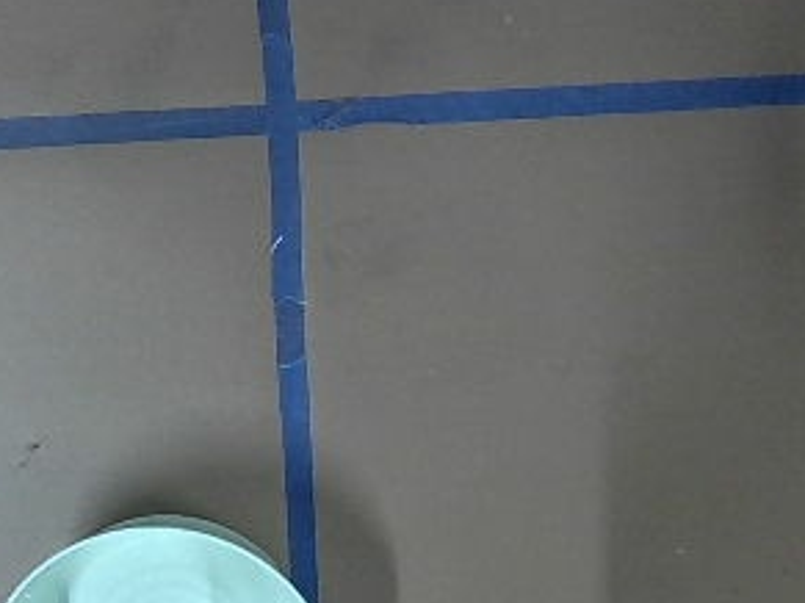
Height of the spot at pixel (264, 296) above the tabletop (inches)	0.0
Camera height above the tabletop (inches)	17.1
